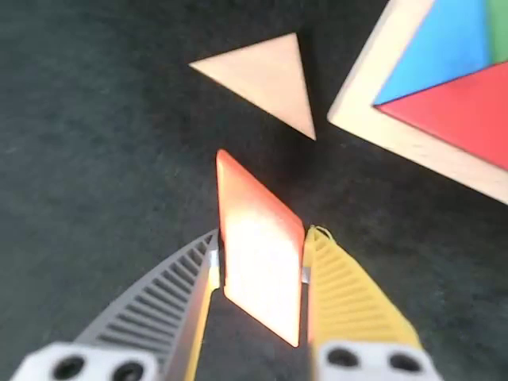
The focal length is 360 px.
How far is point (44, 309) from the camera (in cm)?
17.4
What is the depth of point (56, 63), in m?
0.123
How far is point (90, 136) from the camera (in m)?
0.134
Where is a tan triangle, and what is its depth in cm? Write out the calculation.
Position in the image: (265, 75)
Edge pixels: (252, 102), (293, 33)
Apparent size = √((293 - 252)² + (102 - 33)²) = 80 px
Actual size ≈ 2.5 cm
Distance = focal length × actual size / apparent size = 360 × 2.5 / 80 = 11.2 cm
